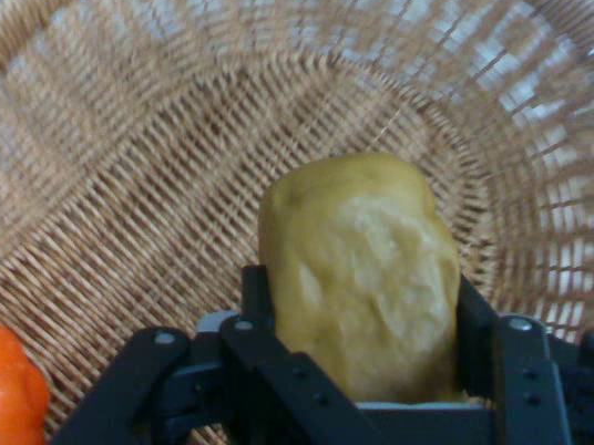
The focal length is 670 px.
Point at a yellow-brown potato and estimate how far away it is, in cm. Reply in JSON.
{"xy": [358, 254], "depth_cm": 15.4}
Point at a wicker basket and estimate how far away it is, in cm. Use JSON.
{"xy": [85, 152], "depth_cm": 29.5}
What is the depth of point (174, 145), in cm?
30.1
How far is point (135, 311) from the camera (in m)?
0.282
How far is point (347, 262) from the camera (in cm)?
15.3
